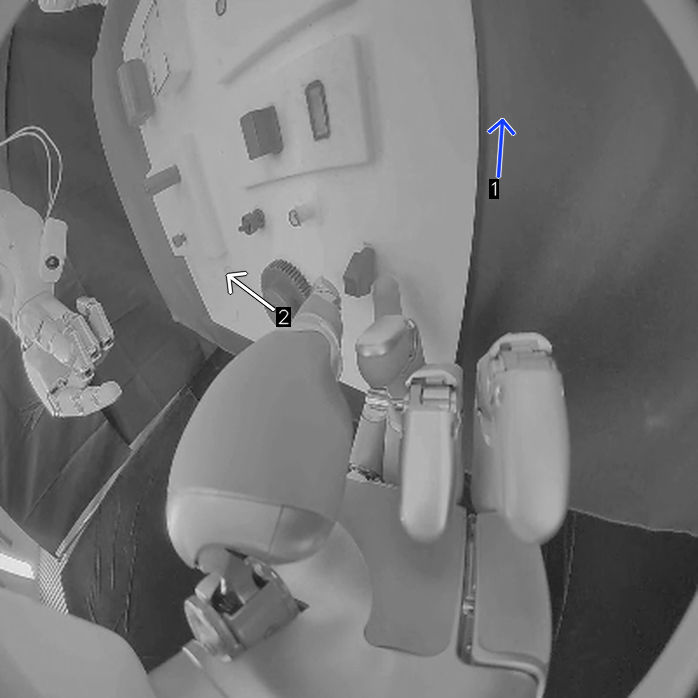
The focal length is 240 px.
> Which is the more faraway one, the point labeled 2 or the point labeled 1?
The point labeled 2 lies farther out.
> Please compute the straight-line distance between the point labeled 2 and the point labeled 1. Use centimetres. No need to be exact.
29 centimetres
